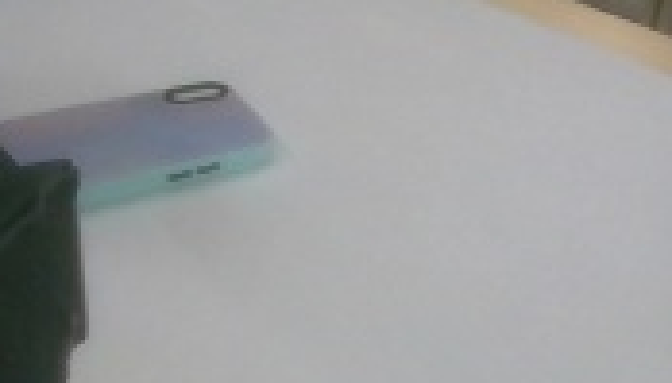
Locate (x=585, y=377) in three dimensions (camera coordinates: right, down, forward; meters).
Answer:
(0.081, 0.061, 0.279)

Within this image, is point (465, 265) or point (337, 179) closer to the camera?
point (465, 265)

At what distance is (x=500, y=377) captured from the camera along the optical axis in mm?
278

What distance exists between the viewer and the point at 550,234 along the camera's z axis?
0.34 m

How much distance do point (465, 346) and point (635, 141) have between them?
176mm

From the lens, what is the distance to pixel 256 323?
29.6 cm

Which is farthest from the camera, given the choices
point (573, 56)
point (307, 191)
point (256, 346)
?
point (573, 56)

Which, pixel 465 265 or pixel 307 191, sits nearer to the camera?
pixel 465 265

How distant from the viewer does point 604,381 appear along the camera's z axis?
10.91 inches

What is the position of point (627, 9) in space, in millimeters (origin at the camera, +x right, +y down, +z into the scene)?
(769, -480, 2205)

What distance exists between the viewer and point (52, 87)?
1.427 feet

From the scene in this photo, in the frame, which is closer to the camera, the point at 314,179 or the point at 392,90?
the point at 314,179

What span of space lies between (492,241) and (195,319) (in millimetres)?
123

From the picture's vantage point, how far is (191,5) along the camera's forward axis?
1.743 ft

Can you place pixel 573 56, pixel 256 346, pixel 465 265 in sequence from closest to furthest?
pixel 256 346 → pixel 465 265 → pixel 573 56

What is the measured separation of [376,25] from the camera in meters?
0.51

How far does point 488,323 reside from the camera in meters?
0.30

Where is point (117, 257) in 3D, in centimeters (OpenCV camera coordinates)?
(-8.4, 2.5, 32.3)

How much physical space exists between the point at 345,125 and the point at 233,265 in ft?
0.39

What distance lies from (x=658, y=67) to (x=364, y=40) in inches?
7.25

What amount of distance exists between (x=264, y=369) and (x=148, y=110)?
0.603 ft

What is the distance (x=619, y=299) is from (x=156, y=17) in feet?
1.08

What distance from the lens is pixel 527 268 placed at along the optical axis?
0.33m
